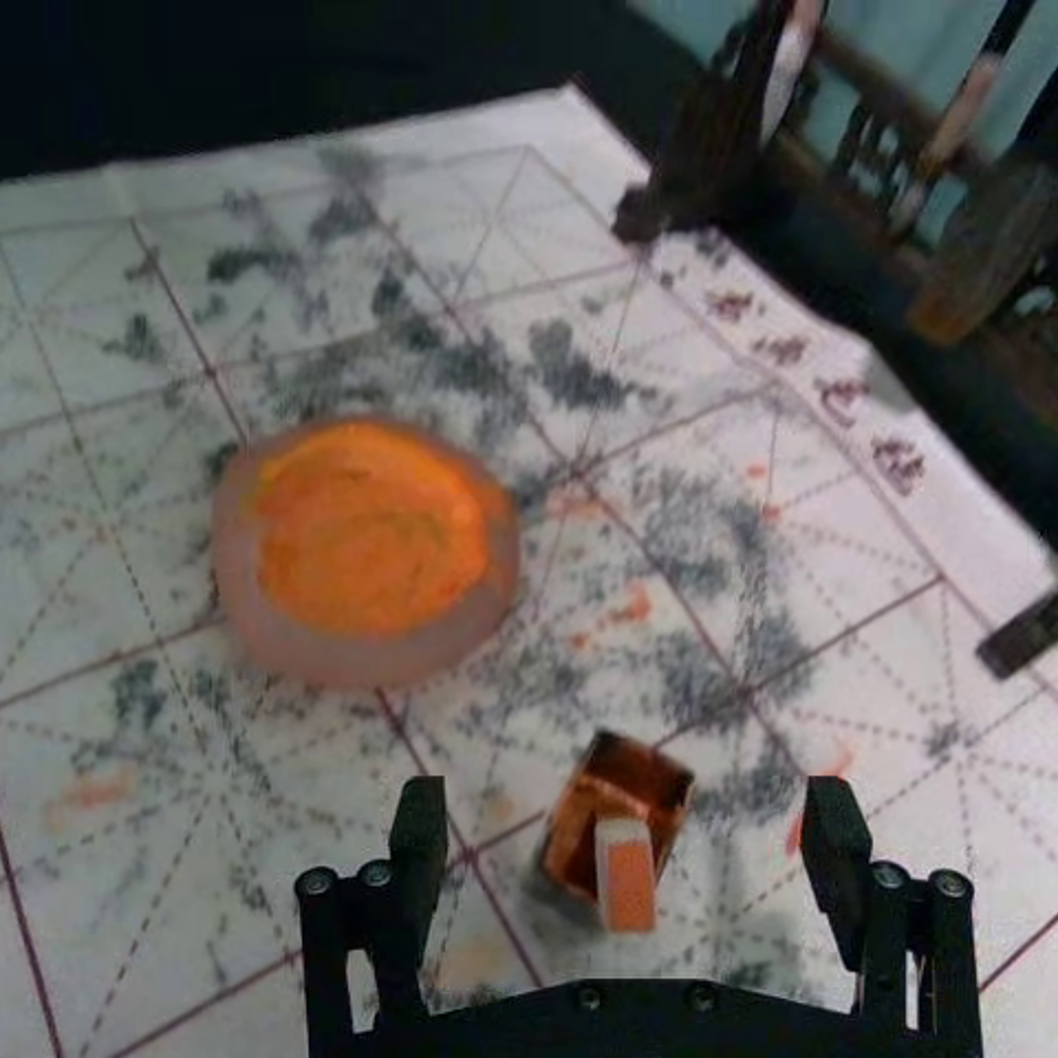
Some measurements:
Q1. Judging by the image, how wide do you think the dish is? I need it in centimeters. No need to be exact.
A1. 9 cm

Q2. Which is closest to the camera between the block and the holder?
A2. the block

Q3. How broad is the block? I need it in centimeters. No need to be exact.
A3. 1 cm

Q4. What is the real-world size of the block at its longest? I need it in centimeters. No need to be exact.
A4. 2 cm

